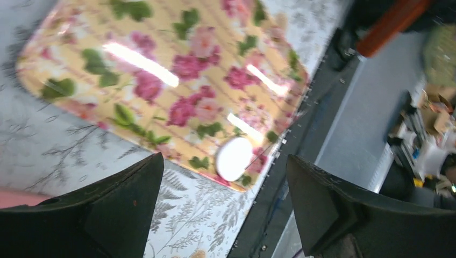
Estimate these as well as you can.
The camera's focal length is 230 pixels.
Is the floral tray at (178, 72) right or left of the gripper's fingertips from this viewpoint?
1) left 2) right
1)
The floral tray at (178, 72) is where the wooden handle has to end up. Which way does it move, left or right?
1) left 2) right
1)
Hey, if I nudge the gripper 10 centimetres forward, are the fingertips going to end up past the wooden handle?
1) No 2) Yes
2)
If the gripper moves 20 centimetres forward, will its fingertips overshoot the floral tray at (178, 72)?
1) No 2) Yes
2)
